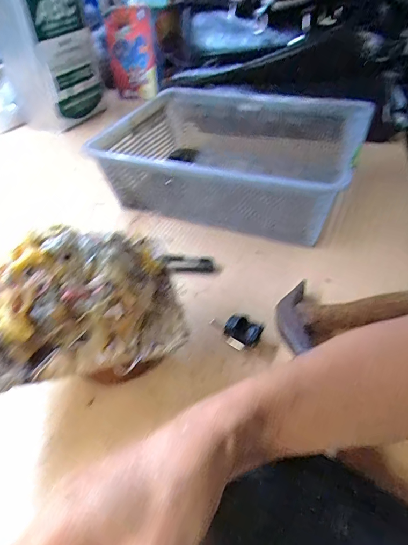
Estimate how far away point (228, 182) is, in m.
0.441
